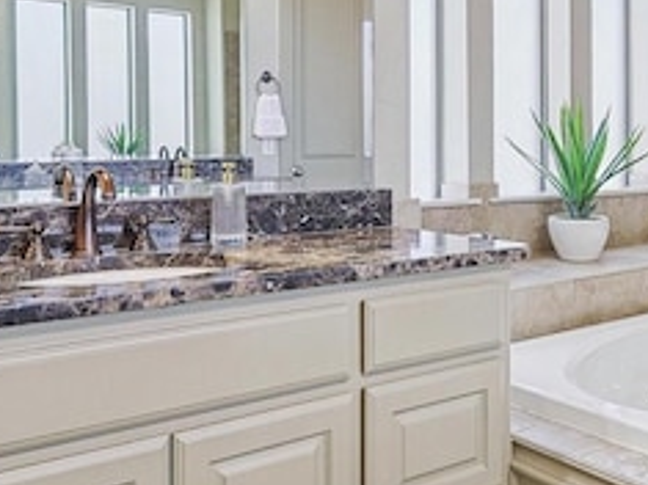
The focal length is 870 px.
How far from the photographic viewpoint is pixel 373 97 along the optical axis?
2.21 metres

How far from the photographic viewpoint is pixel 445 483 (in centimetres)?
173

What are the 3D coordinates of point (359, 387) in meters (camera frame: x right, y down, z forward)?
(0.07, 0.25, 1.61)

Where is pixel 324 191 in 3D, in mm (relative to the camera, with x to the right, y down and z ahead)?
(8, -129, 2120)

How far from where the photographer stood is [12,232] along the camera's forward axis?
1747 millimetres

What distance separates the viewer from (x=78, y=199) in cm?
180

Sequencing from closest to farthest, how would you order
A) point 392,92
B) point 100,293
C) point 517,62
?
point 100,293 < point 392,92 < point 517,62

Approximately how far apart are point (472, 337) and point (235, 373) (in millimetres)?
507

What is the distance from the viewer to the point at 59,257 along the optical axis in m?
1.76

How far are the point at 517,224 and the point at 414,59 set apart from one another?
2.27ft

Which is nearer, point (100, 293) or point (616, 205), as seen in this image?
point (100, 293)

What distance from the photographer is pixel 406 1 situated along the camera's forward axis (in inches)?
87.9

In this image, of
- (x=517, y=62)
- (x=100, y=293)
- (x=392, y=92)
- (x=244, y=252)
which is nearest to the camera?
(x=100, y=293)

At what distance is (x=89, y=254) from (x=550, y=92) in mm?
2055

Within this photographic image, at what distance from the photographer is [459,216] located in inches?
115

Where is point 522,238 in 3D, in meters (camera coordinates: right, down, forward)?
(0.72, -0.02, 3.09)

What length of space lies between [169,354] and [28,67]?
2.54 ft

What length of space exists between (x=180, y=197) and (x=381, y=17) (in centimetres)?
71

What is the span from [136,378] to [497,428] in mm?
771

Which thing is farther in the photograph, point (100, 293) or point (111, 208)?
point (111, 208)

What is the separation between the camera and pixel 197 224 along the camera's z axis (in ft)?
6.36

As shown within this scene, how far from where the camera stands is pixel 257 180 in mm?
2123

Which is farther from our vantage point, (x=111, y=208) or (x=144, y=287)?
(x=111, y=208)
